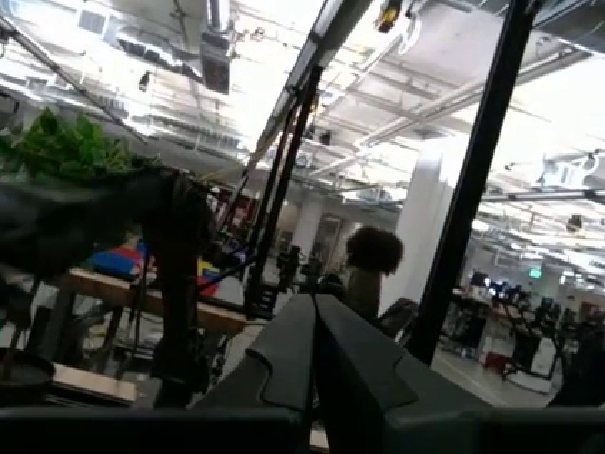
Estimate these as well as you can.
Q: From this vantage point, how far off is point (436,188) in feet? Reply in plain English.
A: I'd say 16.0 feet.
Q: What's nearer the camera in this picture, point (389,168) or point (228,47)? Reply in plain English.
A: Going with point (228,47).
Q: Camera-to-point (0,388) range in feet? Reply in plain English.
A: 1.7 feet, roughly.
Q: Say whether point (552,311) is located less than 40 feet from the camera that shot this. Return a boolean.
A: True
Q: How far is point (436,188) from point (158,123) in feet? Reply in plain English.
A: Around 10.9 feet, point to point.
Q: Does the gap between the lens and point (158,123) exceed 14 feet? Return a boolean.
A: True
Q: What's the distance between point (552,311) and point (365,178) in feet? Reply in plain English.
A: Approximately 8.5 feet.
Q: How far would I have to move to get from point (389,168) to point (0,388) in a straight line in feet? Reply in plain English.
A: That's roughly 17.2 feet.
